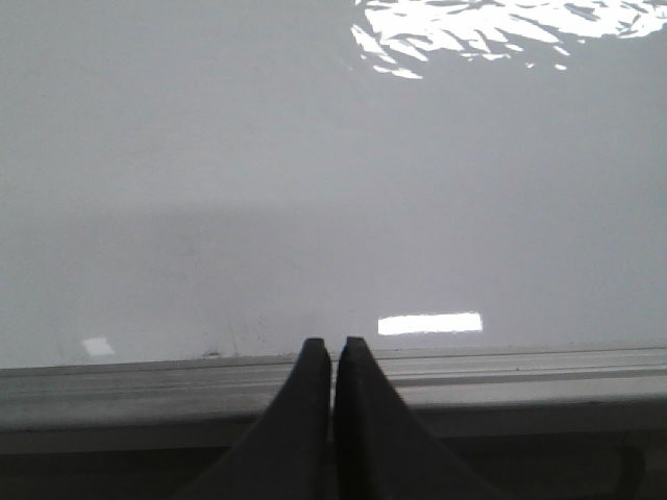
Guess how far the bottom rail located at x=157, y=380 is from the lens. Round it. 17 cm.
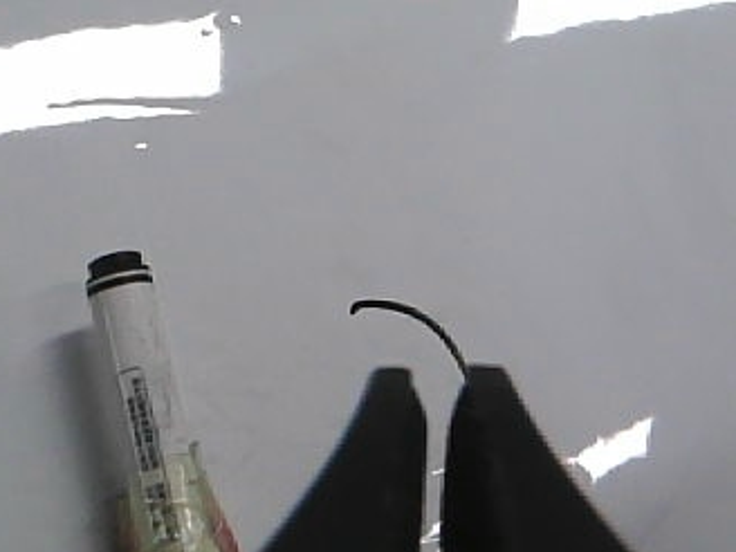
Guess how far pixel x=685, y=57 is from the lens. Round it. 45 cm.
